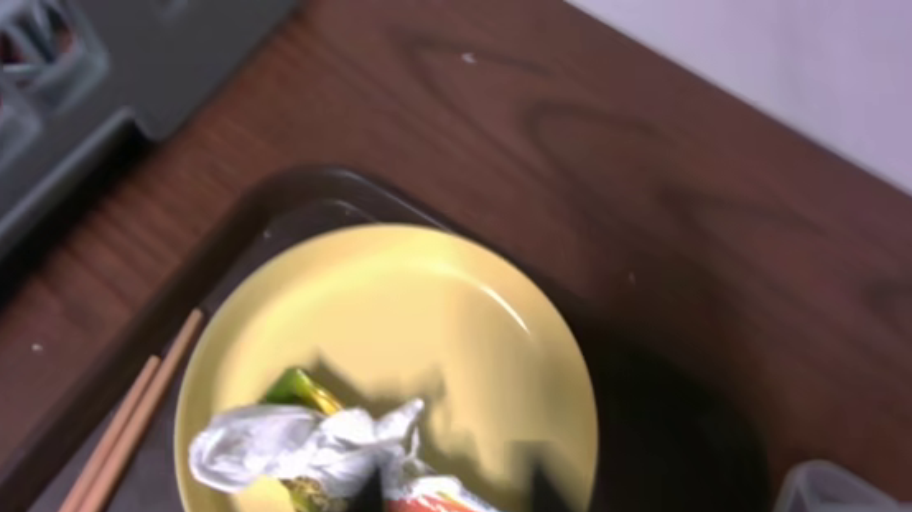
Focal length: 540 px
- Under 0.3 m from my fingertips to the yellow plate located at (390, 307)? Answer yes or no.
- Yes
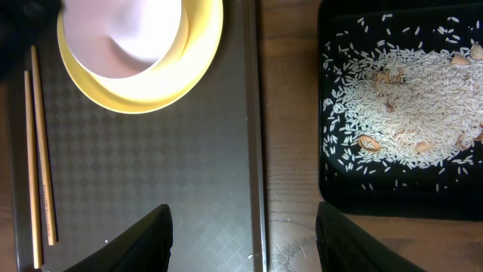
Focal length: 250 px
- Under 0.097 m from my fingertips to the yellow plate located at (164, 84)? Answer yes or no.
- No
